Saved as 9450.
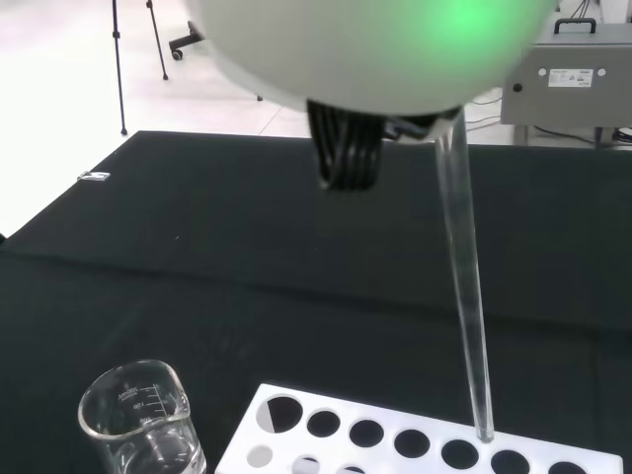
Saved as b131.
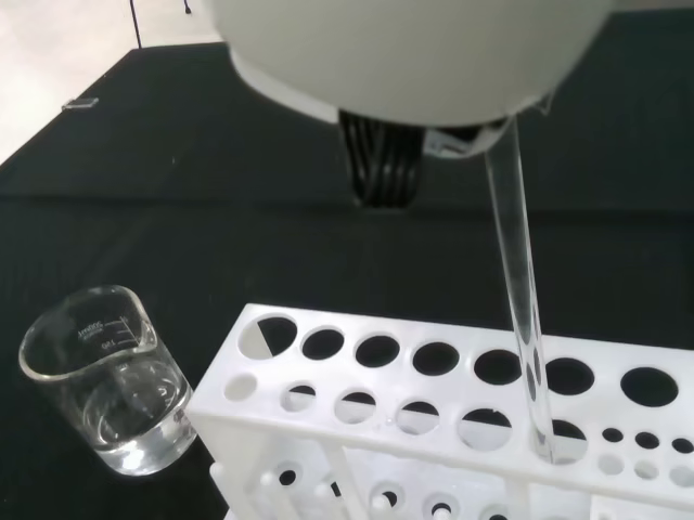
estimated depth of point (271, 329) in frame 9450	0.59 m
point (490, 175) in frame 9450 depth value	0.78 m
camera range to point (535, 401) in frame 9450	0.49 m
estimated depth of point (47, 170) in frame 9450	2.54 m
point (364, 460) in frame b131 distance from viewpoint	0.37 m
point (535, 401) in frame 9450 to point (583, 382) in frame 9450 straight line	0.05 m
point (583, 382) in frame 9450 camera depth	0.50 m
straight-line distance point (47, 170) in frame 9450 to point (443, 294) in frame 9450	2.33 m
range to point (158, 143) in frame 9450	0.97 m
